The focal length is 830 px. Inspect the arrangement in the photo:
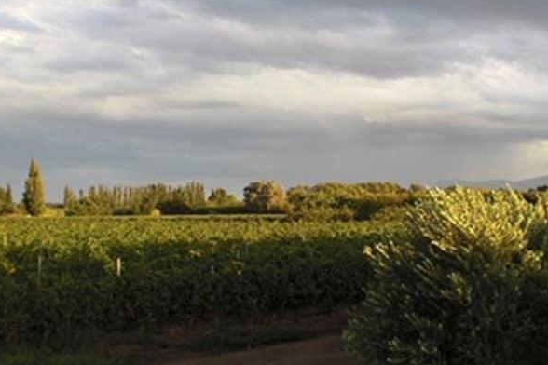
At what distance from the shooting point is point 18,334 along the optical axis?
50.0ft

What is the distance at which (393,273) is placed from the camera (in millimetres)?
9271

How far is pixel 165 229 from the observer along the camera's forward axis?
24663 millimetres

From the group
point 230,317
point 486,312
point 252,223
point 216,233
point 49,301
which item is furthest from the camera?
point 252,223

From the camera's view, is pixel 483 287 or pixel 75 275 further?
pixel 75 275

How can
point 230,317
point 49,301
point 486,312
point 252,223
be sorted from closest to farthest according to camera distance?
point 486,312
point 49,301
point 230,317
point 252,223

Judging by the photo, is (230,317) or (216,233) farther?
(216,233)

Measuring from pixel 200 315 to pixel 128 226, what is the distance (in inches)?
392

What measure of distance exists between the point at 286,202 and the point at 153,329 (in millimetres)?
24694

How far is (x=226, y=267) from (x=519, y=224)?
9.29 metres

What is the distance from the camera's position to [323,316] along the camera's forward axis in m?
19.1

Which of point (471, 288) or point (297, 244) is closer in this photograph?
point (471, 288)

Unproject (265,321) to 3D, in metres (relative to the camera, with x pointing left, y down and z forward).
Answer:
(0.20, 3.09, 18.41)

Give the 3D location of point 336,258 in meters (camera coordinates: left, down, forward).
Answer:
(-1.51, 1.82, 19.86)

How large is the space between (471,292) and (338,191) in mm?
31786

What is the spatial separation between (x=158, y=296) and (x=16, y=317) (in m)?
3.13

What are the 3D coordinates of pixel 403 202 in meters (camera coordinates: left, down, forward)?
(-5.96, 0.93, 38.13)

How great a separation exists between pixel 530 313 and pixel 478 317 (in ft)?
2.34

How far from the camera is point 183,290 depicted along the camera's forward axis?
17355mm

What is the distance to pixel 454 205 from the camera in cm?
923

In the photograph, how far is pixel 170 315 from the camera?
687 inches

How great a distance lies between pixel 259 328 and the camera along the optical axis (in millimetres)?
16811

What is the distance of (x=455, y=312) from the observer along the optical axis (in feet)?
29.1
